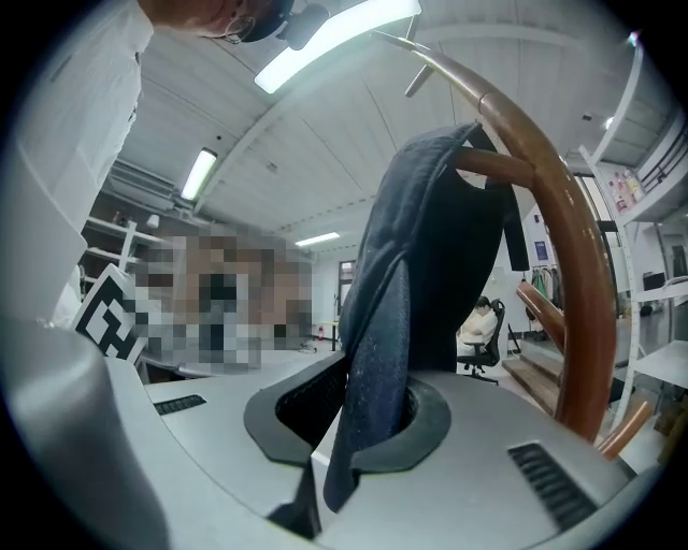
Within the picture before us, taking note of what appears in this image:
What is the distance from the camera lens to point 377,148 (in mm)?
1682

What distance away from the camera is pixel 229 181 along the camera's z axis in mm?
2058

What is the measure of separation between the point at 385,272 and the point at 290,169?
101.62 inches

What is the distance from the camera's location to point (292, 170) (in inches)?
80.10

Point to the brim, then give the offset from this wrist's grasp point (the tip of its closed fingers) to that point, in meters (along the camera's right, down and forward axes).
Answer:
(380, 353), offset (0.022, -0.013, -0.032)

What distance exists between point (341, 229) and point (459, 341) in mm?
3244

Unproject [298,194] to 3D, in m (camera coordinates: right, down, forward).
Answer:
(-0.909, -1.367, 2.588)

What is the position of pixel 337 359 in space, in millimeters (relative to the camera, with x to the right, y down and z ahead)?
(-8, 53, 92)

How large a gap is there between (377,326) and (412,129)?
7.063 feet

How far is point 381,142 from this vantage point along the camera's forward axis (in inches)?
62.38

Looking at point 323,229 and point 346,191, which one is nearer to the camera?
point 346,191

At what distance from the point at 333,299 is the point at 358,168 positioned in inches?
131.54

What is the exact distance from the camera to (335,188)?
2443 millimetres

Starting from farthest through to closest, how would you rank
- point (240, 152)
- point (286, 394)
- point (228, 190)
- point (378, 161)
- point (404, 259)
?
point (228, 190) > point (378, 161) > point (240, 152) > point (404, 259) > point (286, 394)

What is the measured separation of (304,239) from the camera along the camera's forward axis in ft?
12.511

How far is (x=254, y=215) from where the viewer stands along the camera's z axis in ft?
10.350

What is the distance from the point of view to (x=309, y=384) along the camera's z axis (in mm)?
68

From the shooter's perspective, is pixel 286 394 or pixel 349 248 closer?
pixel 286 394
